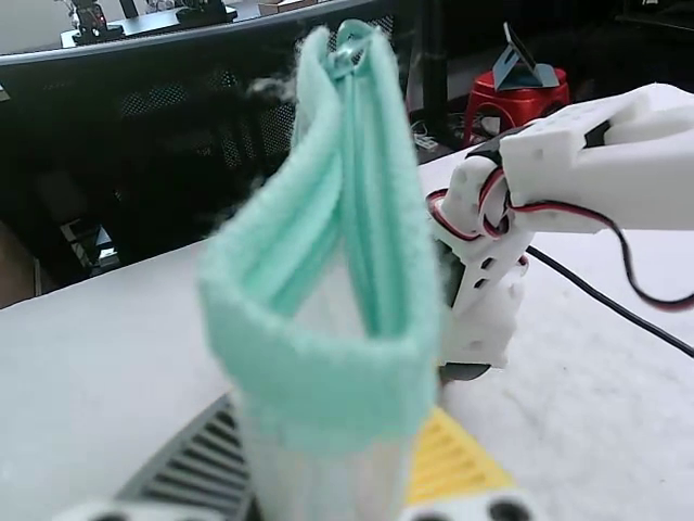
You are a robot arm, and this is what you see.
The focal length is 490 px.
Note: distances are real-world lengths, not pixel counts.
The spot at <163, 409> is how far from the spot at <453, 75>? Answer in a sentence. They're about 2264 millimetres apart.
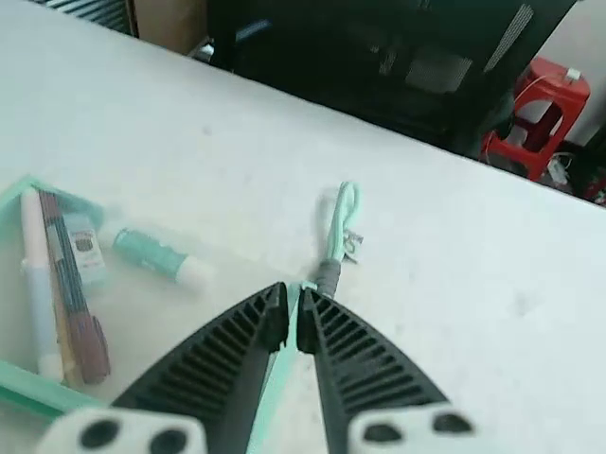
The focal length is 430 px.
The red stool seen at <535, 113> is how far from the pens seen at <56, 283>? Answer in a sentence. They're about 1831 millimetres apart.
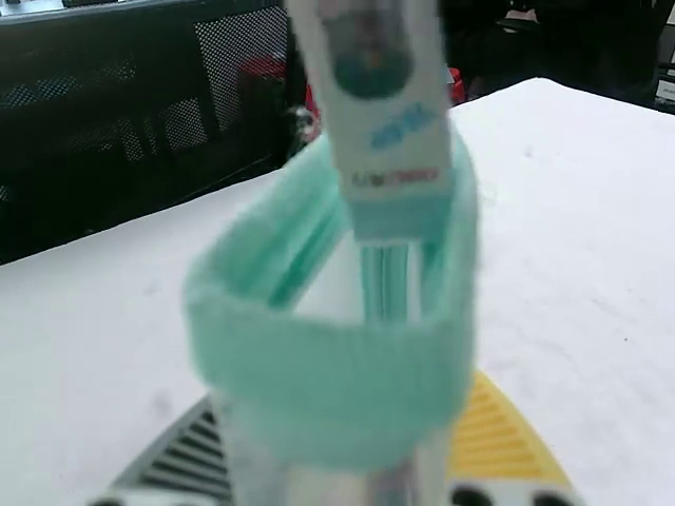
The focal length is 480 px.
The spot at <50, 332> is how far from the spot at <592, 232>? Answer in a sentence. They're about 443 millimetres apart.
